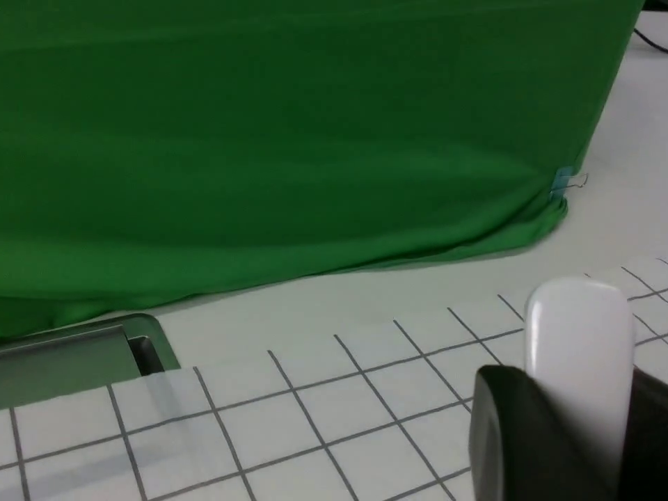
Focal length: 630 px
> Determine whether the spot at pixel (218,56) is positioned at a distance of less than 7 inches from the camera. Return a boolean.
False
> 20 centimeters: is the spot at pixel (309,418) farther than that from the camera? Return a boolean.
True
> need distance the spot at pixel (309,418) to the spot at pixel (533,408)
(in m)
0.258
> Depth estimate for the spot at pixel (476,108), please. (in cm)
46.8
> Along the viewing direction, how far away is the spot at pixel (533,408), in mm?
100
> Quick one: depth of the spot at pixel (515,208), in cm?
54.7
